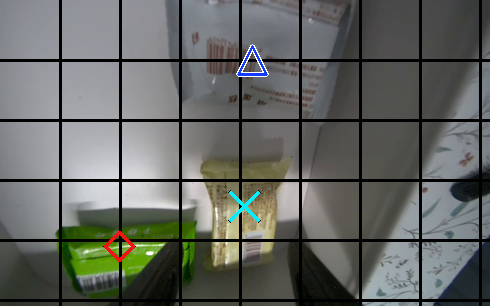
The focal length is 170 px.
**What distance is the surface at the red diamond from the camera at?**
About 9.7 cm.

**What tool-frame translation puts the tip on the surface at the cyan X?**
Right: 0.3 cm, up: 1.2 cm, forward: 1.7 cm.

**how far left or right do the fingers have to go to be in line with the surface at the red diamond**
Left: 6.7 cm.

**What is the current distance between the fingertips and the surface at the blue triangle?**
About 8.9 cm.

